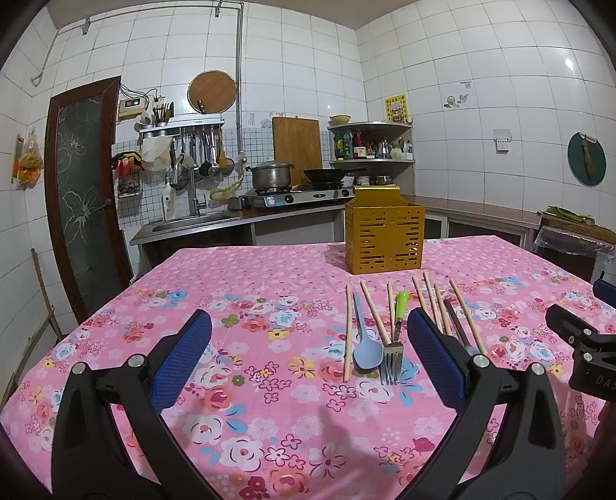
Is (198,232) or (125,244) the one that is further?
(125,244)

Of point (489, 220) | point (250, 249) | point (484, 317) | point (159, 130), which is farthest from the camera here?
point (159, 130)

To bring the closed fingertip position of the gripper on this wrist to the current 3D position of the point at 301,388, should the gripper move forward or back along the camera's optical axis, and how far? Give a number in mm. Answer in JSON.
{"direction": "forward", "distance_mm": 66}

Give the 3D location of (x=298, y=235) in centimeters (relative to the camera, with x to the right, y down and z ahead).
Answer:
(-5.2, -5.9, 139.8)

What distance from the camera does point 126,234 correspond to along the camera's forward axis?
1277 mm

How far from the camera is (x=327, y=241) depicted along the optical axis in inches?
60.24

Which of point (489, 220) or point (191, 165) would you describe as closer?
point (489, 220)

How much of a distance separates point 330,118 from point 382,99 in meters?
0.617

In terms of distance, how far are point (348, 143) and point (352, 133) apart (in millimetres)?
100

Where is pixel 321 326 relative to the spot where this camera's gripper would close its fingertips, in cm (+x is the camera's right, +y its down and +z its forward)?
(1.8, 7.1, 16.6)

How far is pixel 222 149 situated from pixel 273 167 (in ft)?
1.456

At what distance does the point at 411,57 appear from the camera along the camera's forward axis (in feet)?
4.895

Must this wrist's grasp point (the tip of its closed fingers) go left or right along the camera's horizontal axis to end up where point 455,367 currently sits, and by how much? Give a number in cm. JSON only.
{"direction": "right", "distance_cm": 5.1}

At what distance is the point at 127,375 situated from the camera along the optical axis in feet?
0.170

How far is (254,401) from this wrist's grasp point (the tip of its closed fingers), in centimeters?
12.9

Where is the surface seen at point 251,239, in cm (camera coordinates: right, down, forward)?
(-28.3, -3.1, 118.6)

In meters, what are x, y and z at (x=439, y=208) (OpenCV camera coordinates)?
(0.758, -0.212, 1.207)

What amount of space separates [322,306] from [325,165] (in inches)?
73.03

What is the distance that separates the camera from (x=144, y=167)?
1.149 m

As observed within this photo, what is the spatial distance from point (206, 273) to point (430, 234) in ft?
4.156

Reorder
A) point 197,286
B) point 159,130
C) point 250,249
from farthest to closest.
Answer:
point 159,130, point 250,249, point 197,286

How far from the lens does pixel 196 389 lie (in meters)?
0.186

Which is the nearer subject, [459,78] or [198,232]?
[198,232]

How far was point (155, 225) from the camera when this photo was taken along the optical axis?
1.231m

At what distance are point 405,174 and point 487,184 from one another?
2.571 ft

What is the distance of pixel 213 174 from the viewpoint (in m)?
1.427

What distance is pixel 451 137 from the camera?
149.1 centimetres
